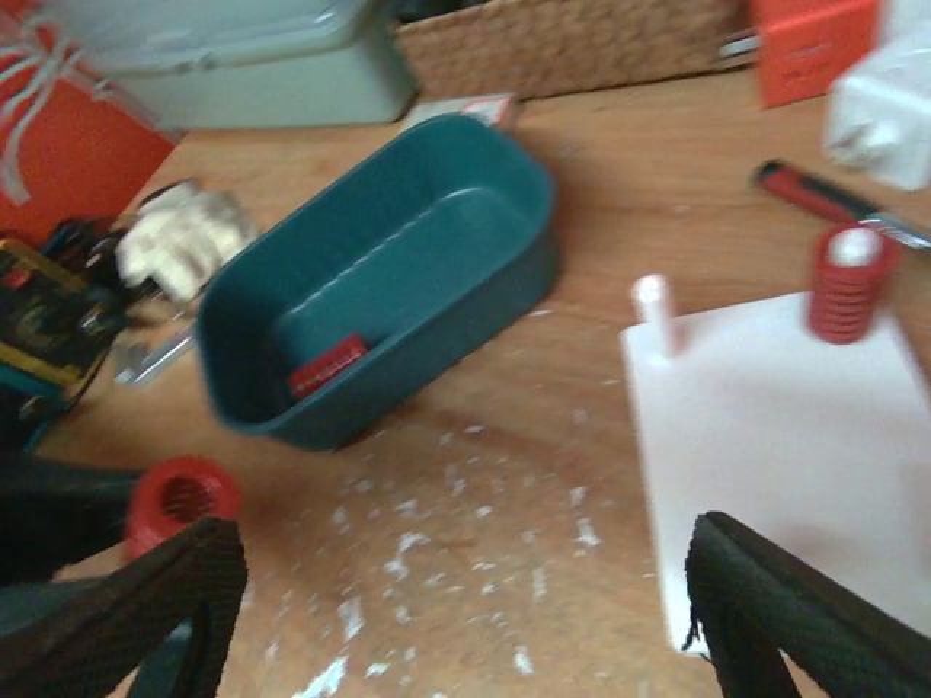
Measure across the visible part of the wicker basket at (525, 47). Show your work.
True size ≈ 24.2 cm
Edges: (402, 48), (719, 48)
Size in the image = 719 − 402 = 317 px
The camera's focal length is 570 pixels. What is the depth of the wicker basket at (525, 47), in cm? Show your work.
Distance from the camera = focal length × true size / size in the image = 570 × 24.2 / 317 = 43.5 cm
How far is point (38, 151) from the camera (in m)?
0.647
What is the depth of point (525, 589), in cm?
27.6
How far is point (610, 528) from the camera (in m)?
0.275
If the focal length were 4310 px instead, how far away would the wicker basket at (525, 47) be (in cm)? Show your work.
Distance from the camera = focal length × true size / size in the image = 4310 × 24.2 / 317 = 329.0 cm
